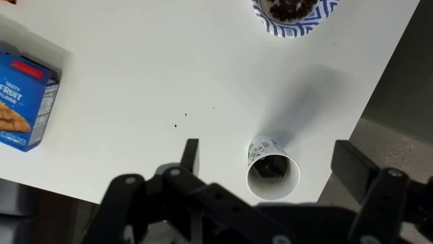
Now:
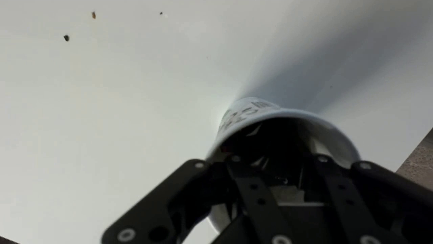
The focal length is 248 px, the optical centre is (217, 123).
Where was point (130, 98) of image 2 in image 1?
[205, 145]
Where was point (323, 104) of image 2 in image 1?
[295, 131]
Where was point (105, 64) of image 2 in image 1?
[192, 133]
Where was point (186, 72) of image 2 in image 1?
[228, 129]
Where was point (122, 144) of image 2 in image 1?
[204, 166]
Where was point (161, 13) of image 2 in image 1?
[213, 107]
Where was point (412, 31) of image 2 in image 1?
[329, 91]
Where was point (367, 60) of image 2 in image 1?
[311, 107]
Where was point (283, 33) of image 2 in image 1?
[269, 104]
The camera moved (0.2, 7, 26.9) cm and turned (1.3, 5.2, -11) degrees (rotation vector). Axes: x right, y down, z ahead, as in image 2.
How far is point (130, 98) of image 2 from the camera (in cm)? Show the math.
Match in image 1: (205, 145)
Lens distortion: small
With the camera's turn undone = (205, 145) rotated by (-1.3, -5.2, 11) degrees = (178, 146)
Parallax in x = 178 - 130 = 48 px
Pixels from centre = 178 - 217 = -39 px
Depth = (focal length * move right - pixels from centre * move ahead) / parallax = (248 * 0.2 - (-39) * 26.9) / 48 = (49.6 - (-1049.1)) / 48 = 1098.7 / 48 = 22.9 cm
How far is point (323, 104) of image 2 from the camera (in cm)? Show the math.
Match in image 1: (295, 131)
Lens distortion: small
With the camera's turn undone = (295, 131) rotated by (-1.3, -5.2, 11) degrees = (268, 149)
Parallax in x = 268 - 323 = -55 px
Pixels from centre = 268 - 217 = 51 px
Depth = (focal length * move right - pixels from centre * move ahead) / parallax = (248 * 0.2 - 51 * 26.9) / (-55) = (49.6 - 1371.9) / (-55) = -1322.3 / (-55) = 24.0 cm
